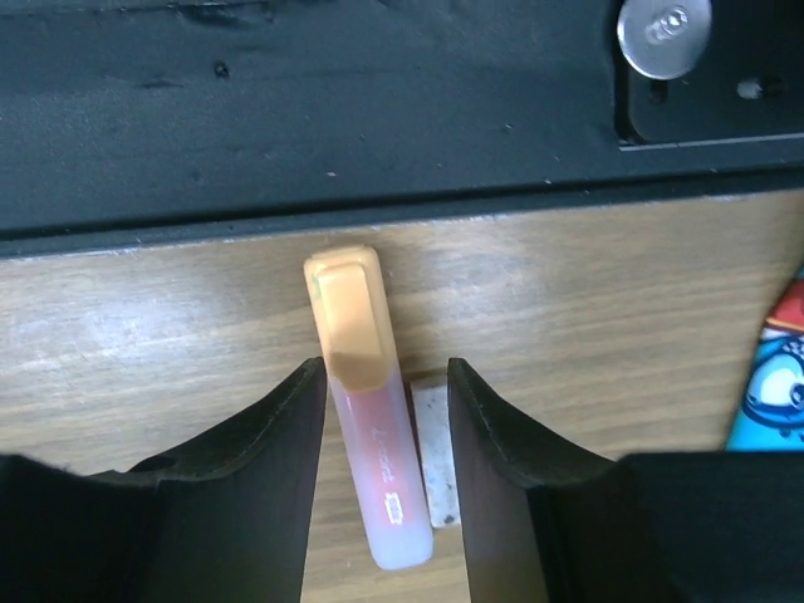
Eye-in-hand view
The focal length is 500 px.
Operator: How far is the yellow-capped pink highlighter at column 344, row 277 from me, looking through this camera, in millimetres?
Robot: 149 millimetres
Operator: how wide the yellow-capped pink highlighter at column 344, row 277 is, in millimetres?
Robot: 23 millimetres
